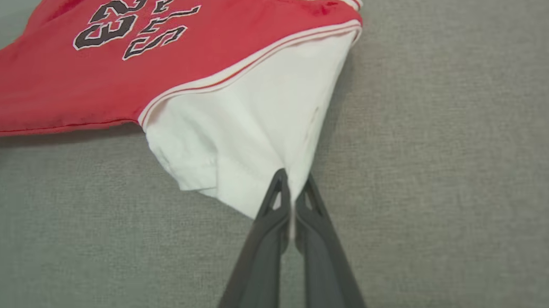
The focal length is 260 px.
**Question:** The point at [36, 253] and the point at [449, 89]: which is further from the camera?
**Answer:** the point at [36, 253]

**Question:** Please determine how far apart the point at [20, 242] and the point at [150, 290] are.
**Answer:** 5.5 in

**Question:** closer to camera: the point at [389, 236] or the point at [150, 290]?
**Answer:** the point at [389, 236]

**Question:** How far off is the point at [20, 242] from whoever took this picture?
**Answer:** 8.9 in

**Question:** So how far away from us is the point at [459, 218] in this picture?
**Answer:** 5.8 in

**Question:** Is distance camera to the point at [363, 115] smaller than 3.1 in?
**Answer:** nope

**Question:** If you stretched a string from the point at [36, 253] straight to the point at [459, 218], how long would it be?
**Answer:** 12.5 in

